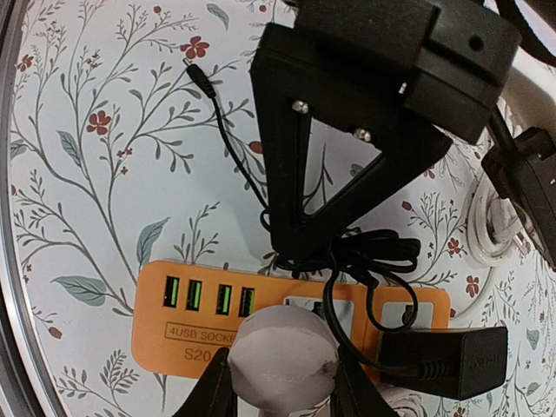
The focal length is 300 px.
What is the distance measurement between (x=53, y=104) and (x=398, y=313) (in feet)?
0.758

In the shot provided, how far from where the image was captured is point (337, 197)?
0.345ft

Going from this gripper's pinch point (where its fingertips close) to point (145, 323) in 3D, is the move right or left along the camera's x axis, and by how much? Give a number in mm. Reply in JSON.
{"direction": "left", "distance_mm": 56}

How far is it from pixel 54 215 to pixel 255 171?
0.118m

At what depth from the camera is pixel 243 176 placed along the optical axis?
15.9 centimetres

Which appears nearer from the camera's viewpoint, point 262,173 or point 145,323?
point 145,323

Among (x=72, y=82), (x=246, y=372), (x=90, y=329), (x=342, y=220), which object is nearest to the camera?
(x=246, y=372)

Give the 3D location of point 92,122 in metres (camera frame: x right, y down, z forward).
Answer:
(-0.109, -0.049, 0.145)

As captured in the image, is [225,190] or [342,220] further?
[225,190]

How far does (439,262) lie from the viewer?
17.8 centimetres

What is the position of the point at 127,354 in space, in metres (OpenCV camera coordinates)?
(-0.079, 0.076, 0.127)

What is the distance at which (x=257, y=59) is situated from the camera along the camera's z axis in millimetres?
80

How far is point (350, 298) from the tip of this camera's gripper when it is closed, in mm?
47

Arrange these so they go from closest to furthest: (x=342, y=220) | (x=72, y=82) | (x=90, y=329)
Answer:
(x=342, y=220)
(x=90, y=329)
(x=72, y=82)

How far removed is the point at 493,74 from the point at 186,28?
19.1 cm

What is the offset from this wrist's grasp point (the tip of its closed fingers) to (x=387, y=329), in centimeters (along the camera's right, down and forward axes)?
(4.9, 0.4, 3.0)

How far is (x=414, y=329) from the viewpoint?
12.3 centimetres

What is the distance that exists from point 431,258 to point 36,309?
0.796 feet

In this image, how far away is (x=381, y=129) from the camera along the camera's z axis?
76mm

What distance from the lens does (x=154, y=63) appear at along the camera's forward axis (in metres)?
0.160

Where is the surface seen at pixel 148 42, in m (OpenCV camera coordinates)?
(-0.087, -0.109, 0.162)

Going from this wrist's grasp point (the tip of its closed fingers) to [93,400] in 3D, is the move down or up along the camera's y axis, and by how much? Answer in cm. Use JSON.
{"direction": "down", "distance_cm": 5.3}

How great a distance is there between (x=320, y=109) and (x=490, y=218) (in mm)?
180

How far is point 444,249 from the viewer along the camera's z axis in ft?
0.594

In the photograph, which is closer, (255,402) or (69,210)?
(255,402)

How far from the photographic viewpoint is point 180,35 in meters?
0.168

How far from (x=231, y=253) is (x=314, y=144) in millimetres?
79
